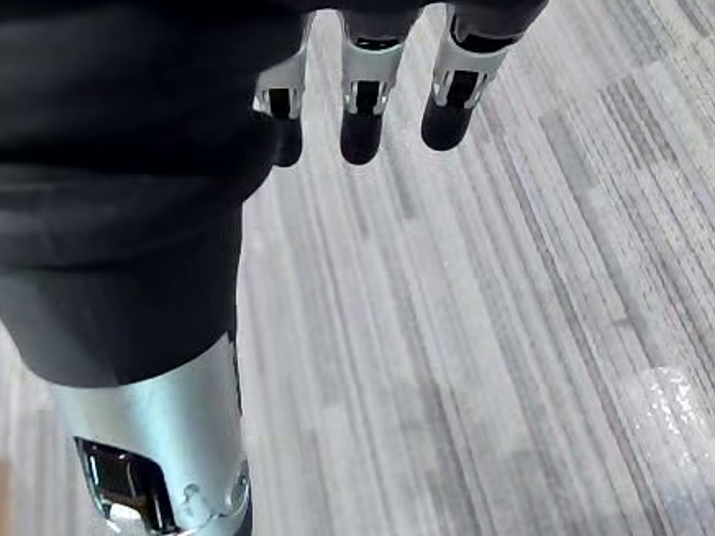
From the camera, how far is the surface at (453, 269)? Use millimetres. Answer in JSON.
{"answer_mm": 665}
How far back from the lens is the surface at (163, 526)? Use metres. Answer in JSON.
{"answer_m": 0.073}
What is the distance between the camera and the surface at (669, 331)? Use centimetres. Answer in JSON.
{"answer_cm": 55.6}
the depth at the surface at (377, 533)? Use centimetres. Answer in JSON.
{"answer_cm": 62.6}
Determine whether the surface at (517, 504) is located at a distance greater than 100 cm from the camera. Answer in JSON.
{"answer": false}
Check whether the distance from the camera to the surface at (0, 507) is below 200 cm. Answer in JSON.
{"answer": true}
